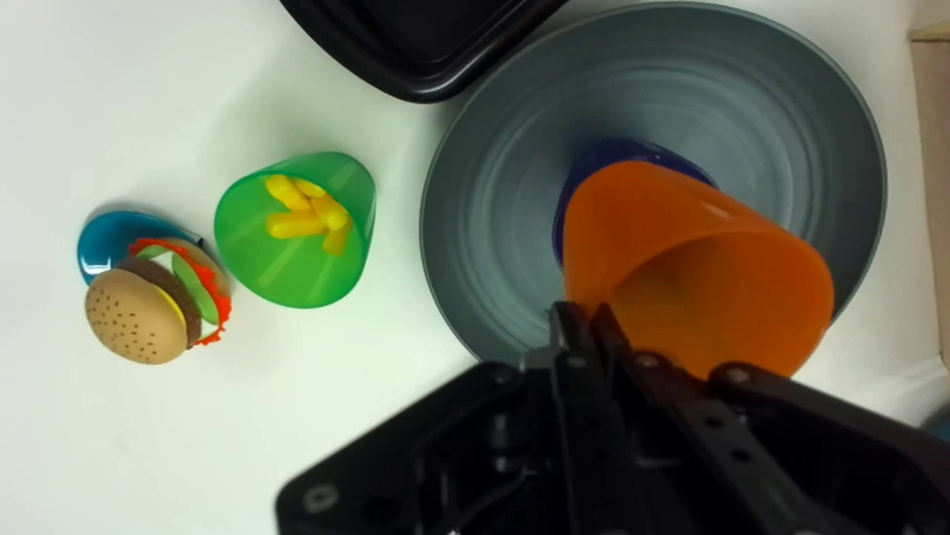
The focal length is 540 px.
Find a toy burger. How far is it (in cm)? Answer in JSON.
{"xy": [159, 298], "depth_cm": 32.0}
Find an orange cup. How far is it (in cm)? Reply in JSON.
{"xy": [710, 283], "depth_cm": 20.5}
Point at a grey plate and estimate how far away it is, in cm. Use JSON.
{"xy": [687, 76], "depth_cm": 29.1}
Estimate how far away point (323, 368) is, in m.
0.42
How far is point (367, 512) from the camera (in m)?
0.09
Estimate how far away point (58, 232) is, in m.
0.38
